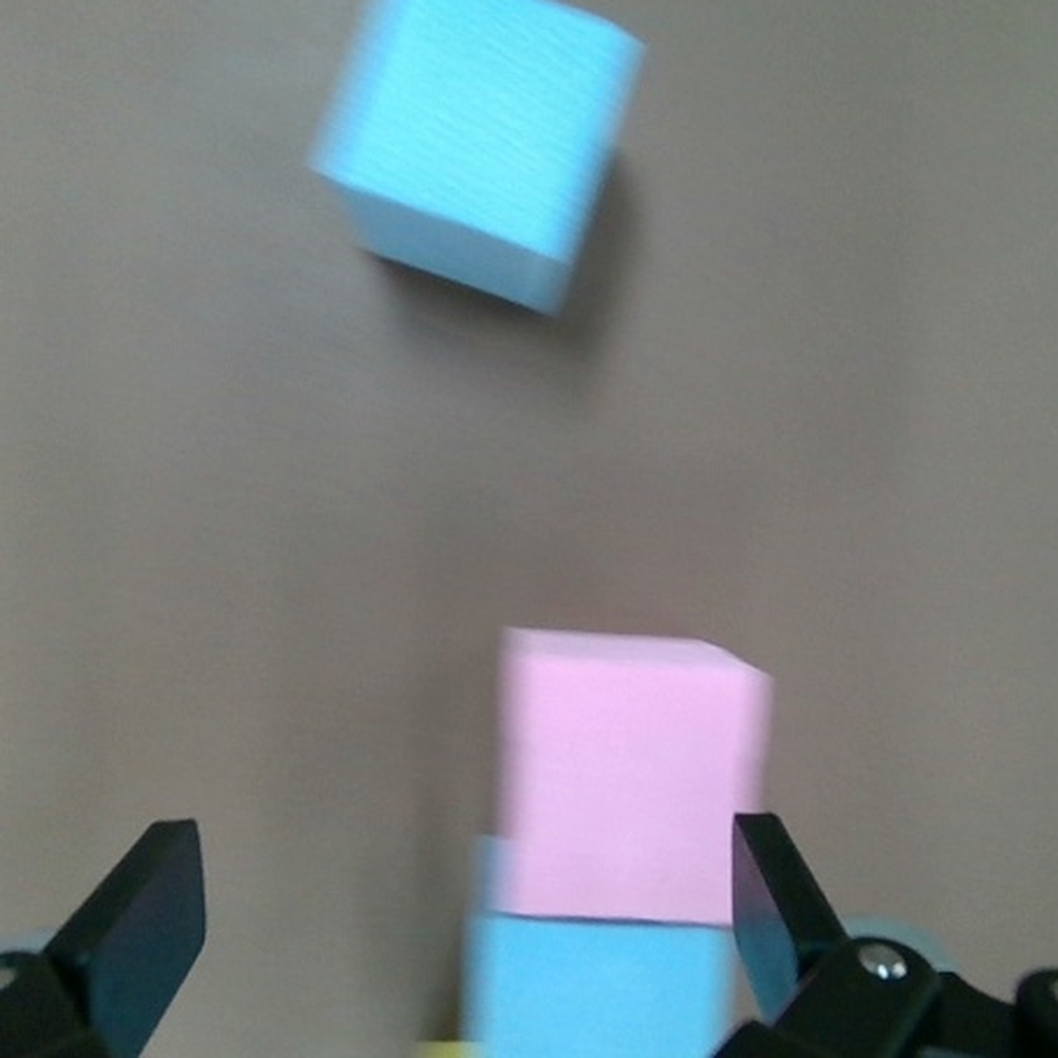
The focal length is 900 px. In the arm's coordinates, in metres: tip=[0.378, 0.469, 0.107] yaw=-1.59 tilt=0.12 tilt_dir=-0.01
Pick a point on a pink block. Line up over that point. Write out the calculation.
Pink block: at (638, 733)
Spot straight below the gripper: (488, 702)
Gap right in the image ~ 0.037 m
Gap up in the image ~ 0.006 m (measured parallel to the ground, though from here the point appears below the landing spot)
Image right, in the arm's axes = (cos(yaw), sin(yaw)) = (cos(-1.59), sin(-1.59)) = (-0.019, -1.000)
Image up, in the arm's axes = (-sin(yaw), cos(yaw)) = (1.000, -0.019)
Move = gap right * image right + gap up * image up = 0.037 * (-0.019, -1.000) + 0.006 * (1.000, -0.019) = (0.005, -0.037) m
Target = tip + move = (0.378, 0.469) + (0.005, -0.037) = (0.383, 0.432) m
Length of the move = sqrt(0.005**2 + (-0.037)**2) = 0.037 m
Lined up already (within 0.02 m)? 0.037 >= 0.02, so no
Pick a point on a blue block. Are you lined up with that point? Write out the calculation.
Blue block: at (470, 126)
Spot straight below the gripper: (488, 702)
Gap right in the image ~ 0.000 m
Gap up in the image ~ 0.150 m
Image right, in the arm's axes = (cos(yaw), sin(yaw)) = (cos(-1.59), sin(-1.59)) = (-0.019, -1.000)
Image up, in the arm's axes = (-sin(yaw), cos(yaw)) = (1.000, -0.019)
Move = gap right * image right + gap up * image up = 0.000 * (-0.019, -1.000) + 0.150 * (1.000, -0.019) = (0.150, -0.003) m
Target = tip + move = (0.378, 0.469) + (0.150, -0.003) = (0.528, 0.466) m
Length of the move = sqrt(0.150**2 + (-0.003)**2) = 0.150 m
Lined up (within 0.02 m)? 0.150 >= 0.02, so no
